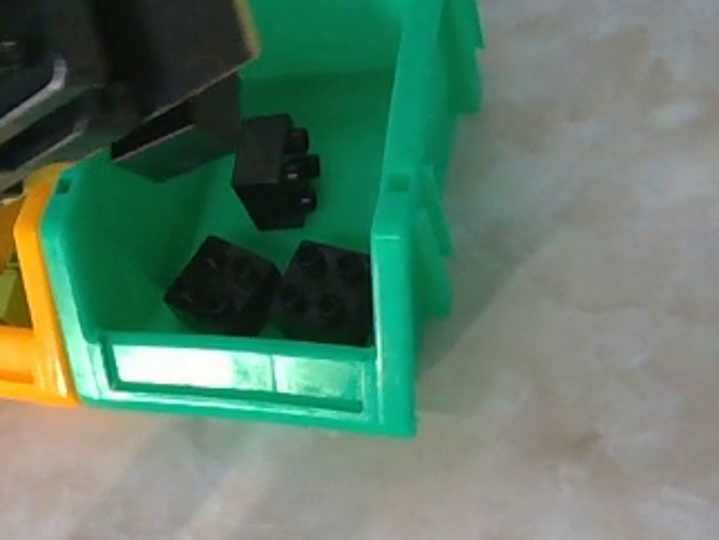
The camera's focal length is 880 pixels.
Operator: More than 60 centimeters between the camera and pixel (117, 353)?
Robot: no
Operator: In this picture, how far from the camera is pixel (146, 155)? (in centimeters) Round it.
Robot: about 24 centimeters
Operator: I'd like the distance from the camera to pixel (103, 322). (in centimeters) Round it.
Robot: about 30 centimeters
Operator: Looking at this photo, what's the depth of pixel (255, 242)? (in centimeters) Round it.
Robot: about 35 centimeters
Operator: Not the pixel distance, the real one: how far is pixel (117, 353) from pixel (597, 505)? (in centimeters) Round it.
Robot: about 16 centimeters
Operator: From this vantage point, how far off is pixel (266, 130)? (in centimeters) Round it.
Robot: about 34 centimeters
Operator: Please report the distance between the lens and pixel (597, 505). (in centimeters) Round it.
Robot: about 27 centimeters
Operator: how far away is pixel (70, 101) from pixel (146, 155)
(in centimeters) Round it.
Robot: about 8 centimeters
